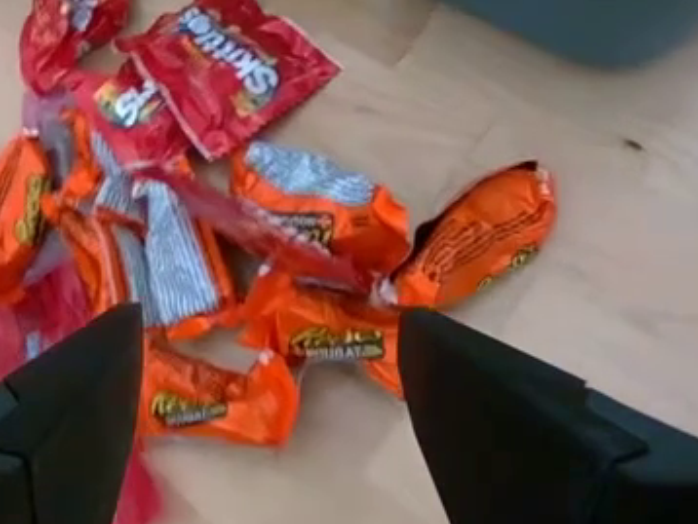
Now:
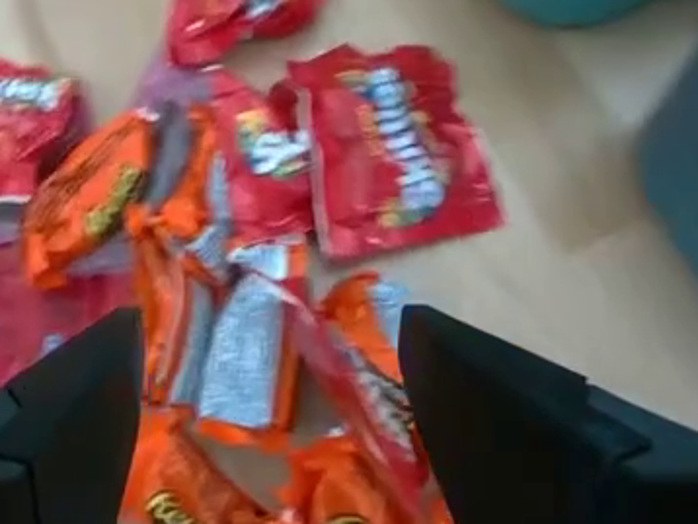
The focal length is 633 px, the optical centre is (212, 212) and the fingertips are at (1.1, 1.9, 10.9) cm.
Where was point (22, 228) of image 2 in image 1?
out of view
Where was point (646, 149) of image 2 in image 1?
out of view
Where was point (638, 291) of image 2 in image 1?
[462, 60]
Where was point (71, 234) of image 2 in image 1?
[8, 247]
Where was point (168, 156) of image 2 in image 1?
[60, 156]
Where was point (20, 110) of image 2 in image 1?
out of view
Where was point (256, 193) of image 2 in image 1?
[134, 142]
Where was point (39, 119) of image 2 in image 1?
out of view
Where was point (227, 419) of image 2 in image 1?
[185, 314]
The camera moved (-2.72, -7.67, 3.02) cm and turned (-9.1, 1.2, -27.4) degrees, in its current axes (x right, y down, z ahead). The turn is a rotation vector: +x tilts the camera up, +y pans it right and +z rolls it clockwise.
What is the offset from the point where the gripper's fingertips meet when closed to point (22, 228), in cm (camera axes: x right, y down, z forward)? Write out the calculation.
Same point in image 1: out of view, so can't triangulate
Estimated depth ≈ 22.5 cm
Right of the camera = (x - centre x) * depth / focal length = (22 - 212) * 22.5 / 633 = -6.8 cm
Down from the camera = (y - centre y) * depth / focal length = (228 - 212) * 22.5 / 633 = 0.6 cm
From the fingertips = (right, down, depth) - fingertips = (-6.8, 0.6, 22.5) - (1.1, 1.9, 10.9) = (-7.9, -1.3, 11.6) cm
Between the fingers? no
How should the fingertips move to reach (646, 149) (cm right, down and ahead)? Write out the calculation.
Same point in image 1: out of view, so can't triangulate
Estimated depth ≈ 21.8 cm
Right of the camera ≈ 15.1 cm
Down from the camera ≈ -2.2 cm
From the fingertips = (right, down, depth) - fingertips = (15.1, -2.2, 21.8) - (1.1, 1.9, 10.9) = (14.0, -4.1, 10.9) cm
Between the fingers? no
